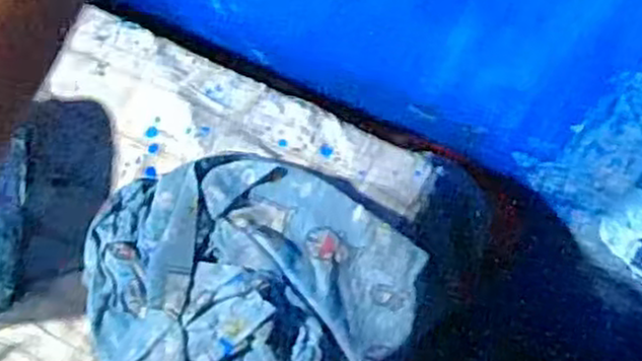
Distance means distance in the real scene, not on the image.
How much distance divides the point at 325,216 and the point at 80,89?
278 millimetres

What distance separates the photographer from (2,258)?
63.5 centimetres

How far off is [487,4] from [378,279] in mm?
242

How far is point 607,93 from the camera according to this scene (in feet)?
1.983

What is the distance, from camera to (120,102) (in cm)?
73.0

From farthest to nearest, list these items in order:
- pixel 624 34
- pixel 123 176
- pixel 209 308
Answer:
1. pixel 123 176
2. pixel 209 308
3. pixel 624 34

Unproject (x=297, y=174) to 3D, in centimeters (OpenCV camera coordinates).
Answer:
(-2.0, -0.5, 66.2)

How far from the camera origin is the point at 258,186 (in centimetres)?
65.7

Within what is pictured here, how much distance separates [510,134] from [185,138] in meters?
0.307

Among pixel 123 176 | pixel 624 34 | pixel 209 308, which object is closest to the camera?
pixel 624 34

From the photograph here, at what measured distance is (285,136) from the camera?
28.27 inches

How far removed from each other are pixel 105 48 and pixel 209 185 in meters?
0.207

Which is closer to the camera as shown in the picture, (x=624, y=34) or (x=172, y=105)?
(x=624, y=34)

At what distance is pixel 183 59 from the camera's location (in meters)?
0.749

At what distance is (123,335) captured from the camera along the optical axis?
2.172 feet

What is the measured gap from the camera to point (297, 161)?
69.5 cm

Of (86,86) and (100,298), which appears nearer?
(100,298)

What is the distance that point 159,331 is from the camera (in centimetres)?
63.5

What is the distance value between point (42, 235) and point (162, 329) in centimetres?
17.7

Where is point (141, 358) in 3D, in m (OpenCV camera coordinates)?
(-0.147, 0.146, 0.650)

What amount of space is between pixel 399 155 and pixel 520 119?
11.9 centimetres

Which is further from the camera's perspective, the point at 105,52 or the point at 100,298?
the point at 105,52

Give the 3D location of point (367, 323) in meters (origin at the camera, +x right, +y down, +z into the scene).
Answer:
(0.039, 0.119, 0.645)
